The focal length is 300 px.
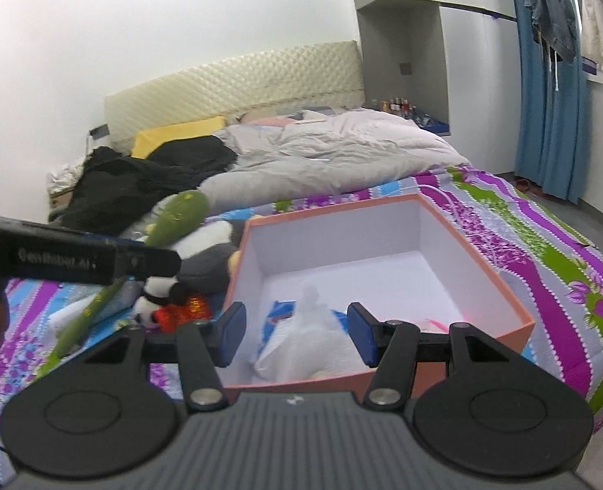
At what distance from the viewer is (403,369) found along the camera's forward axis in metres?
0.068

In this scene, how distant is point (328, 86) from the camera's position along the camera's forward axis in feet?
6.140

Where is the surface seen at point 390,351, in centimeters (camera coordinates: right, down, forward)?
(2.4, 2.9, 7.7)

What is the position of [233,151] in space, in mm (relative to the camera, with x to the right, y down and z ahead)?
(-255, -349, 1080)

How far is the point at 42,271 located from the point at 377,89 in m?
2.252

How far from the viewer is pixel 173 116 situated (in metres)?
1.814

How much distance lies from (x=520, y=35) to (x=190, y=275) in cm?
252.3

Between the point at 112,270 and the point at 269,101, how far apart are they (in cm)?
200.1

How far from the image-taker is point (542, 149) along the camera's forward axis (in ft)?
5.374

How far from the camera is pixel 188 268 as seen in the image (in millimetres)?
488

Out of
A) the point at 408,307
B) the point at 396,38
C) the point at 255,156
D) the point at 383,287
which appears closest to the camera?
the point at 408,307

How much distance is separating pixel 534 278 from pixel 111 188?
0.992 meters

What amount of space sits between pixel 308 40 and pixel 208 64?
0.705 meters

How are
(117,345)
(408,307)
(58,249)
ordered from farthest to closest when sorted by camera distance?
(408,307), (58,249), (117,345)

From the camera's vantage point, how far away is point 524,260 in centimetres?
42.7

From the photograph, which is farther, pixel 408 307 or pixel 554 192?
pixel 554 192

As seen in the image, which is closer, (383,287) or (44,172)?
(383,287)

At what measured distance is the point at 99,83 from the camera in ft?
5.370

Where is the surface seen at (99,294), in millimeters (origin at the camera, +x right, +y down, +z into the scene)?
(-378, 97, 475)

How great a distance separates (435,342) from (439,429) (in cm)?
4.4

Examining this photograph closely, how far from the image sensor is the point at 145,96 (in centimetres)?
172.0

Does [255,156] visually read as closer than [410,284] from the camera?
No

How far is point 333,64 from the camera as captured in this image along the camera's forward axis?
5.925 ft
